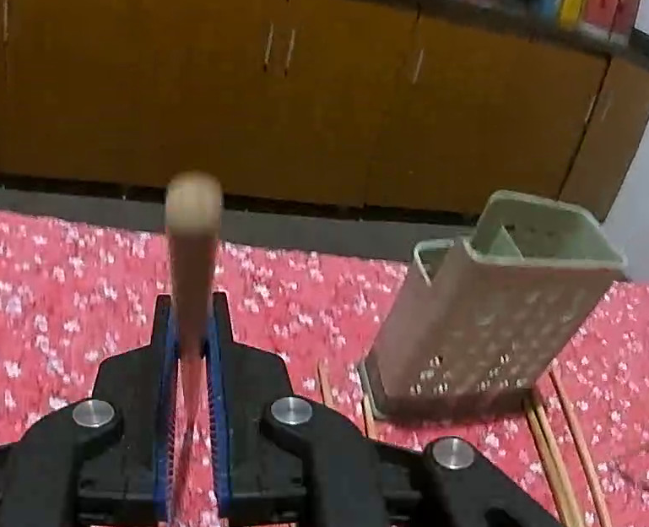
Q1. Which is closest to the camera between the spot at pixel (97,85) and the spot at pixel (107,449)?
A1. spot at pixel (107,449)

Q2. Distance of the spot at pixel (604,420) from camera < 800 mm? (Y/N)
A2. Y.

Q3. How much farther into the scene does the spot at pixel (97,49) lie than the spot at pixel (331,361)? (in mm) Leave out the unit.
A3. 784

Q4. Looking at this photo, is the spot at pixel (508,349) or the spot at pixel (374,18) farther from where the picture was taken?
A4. spot at pixel (374,18)

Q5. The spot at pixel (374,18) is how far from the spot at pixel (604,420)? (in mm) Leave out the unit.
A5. 1196

